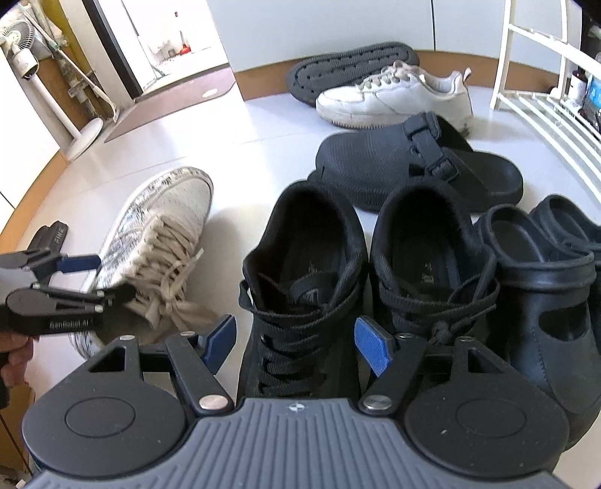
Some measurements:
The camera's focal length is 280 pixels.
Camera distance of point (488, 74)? 46.0 centimetres
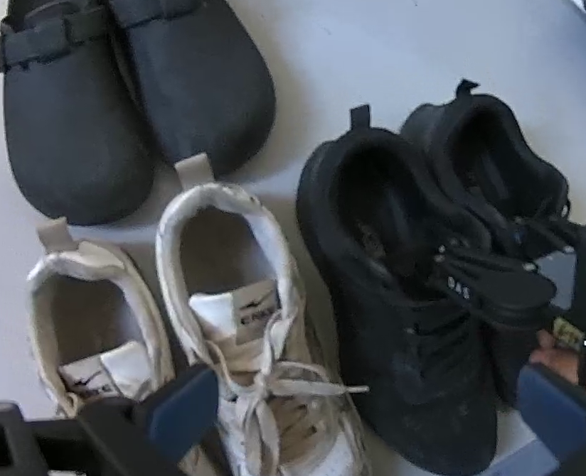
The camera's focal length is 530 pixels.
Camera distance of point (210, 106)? 40.0 centimetres
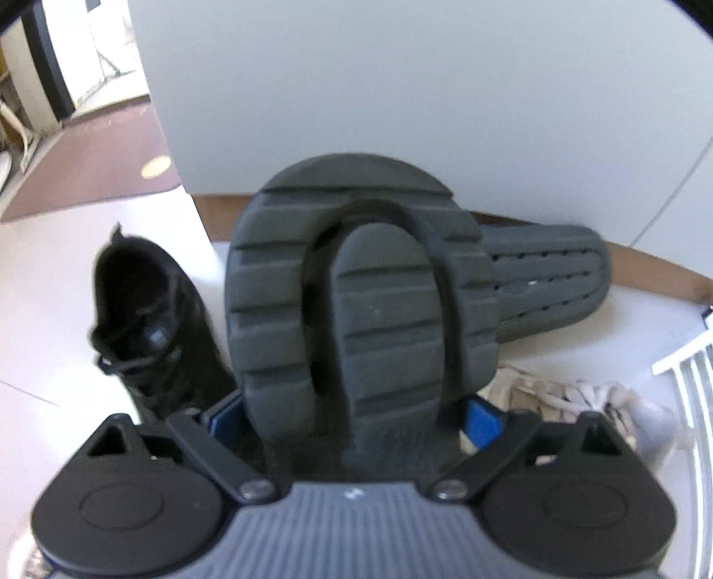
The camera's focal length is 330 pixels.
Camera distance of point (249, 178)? 26.8 centimetres
